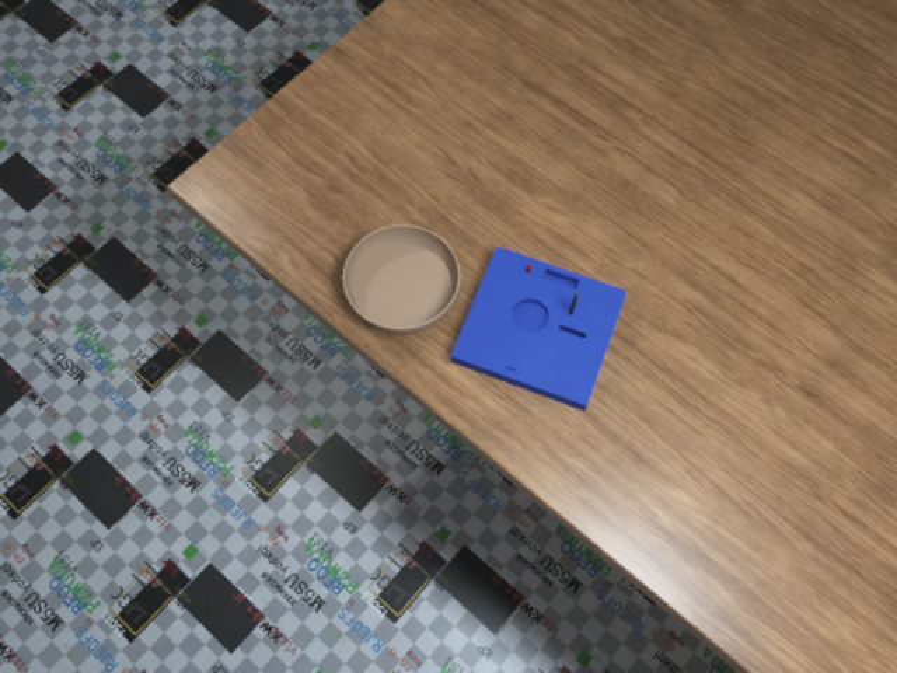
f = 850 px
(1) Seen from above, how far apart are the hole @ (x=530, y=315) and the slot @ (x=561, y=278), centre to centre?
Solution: 2 inches.
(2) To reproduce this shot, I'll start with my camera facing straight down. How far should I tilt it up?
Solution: 23°.
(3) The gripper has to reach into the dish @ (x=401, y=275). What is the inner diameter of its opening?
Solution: 5 inches.
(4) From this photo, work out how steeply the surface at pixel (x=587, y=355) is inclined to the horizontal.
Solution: 0°.
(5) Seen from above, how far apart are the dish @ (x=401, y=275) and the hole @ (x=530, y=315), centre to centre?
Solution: 6 inches.
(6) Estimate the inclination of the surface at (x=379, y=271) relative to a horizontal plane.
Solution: 0°.
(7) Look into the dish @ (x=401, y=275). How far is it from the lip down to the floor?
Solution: 1 inch.
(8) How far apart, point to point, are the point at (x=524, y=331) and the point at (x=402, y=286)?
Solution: 6 inches.
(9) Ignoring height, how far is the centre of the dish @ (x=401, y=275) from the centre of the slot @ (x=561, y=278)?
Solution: 7 inches.
